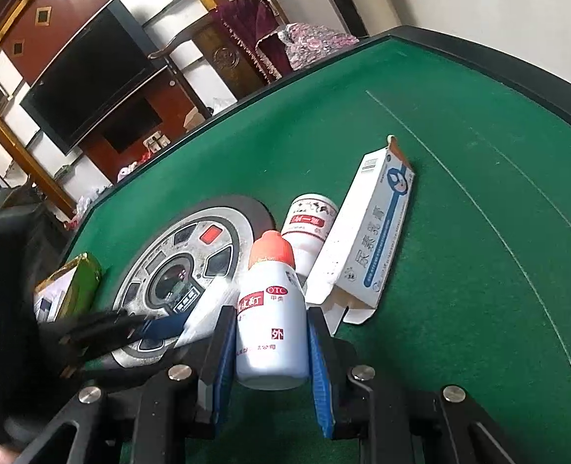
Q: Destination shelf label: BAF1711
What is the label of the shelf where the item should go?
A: The item should go to the shelf labelled BAF1711.
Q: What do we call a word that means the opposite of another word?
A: A word that means the opposite of another is called an antonym.
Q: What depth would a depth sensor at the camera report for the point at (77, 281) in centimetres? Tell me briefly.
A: Estimated at 32.5cm.
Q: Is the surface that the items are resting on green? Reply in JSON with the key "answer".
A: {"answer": "yes"}
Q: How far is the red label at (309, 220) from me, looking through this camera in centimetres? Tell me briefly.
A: 18.7cm.
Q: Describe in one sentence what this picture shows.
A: A black gripper holds a small white bottle above a green surface, with another bottle, a narrow white box and a round grey and black item nearby.
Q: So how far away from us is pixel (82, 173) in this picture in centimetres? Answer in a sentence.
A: It's 229.9cm away.
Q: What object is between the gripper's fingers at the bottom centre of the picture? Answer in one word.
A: Bottle
